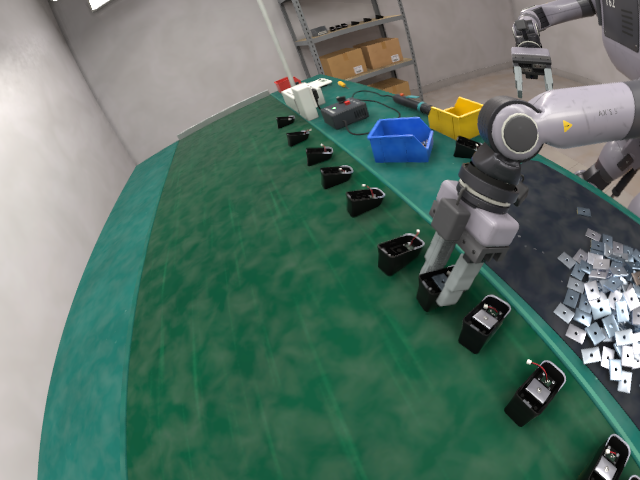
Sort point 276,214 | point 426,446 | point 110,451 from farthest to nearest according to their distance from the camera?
point 276,214 > point 110,451 > point 426,446

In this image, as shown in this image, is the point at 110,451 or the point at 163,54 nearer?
the point at 110,451

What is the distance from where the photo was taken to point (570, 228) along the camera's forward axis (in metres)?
0.37

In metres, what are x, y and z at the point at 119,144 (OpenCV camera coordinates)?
(-1.798, -0.856, 2.211)

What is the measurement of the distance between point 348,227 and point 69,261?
145.3cm

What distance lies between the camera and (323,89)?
133.7 cm

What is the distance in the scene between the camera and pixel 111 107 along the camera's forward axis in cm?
204.6

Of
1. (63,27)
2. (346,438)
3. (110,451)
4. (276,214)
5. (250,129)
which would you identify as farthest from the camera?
(63,27)

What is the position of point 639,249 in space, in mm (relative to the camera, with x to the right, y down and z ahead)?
(501, 15, 284)

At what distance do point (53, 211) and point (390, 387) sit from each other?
171.3 cm

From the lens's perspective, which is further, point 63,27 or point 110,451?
point 63,27

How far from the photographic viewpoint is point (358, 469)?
0.846 ft

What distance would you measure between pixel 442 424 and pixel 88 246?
181.9 cm

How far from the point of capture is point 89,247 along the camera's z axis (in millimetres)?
1371

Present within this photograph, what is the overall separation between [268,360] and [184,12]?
2.71 meters

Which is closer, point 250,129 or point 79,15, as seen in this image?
point 250,129

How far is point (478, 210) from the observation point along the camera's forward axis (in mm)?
274

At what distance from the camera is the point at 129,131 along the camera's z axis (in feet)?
7.33

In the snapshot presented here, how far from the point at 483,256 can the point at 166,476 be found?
489mm

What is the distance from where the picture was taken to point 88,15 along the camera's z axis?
149.2 centimetres

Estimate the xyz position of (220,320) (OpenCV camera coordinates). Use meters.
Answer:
(-0.168, 0.136, 0.480)

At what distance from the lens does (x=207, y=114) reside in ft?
7.95

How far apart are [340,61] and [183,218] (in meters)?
2.02
